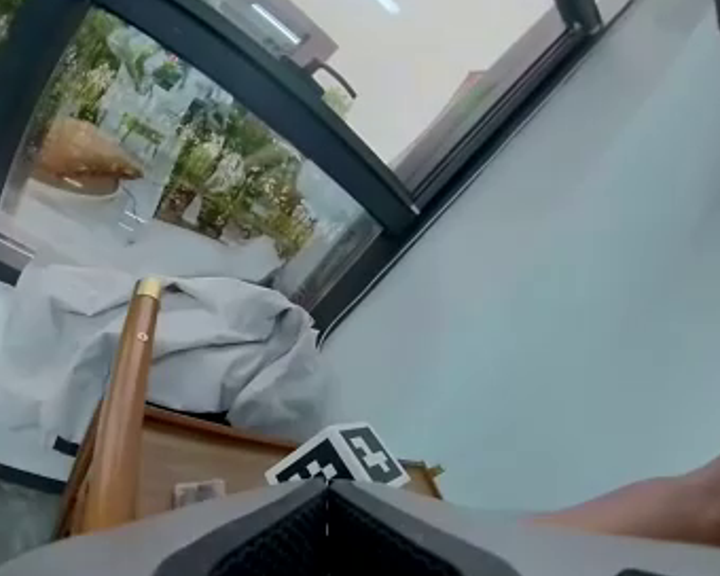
Question: Would you say the spot at pixel (x=428, y=547) or the board near (x=198, y=464) is farther from the camera?
Answer: Looks like the board near (x=198, y=464).

Question: Where along the depth axis is the spot at pixel (x=308, y=45), counting from the camera?
Answer: Somewhere near 57.8cm.

Question: The spot at pixel (x=428, y=547) from the board near (x=198, y=464), distance?
Answer: They're about 33.6cm apart.

Question: The spot at pixel (x=37, y=295) is it farther from camera than the spot at pixel (x=354, y=117)?
Answer: no

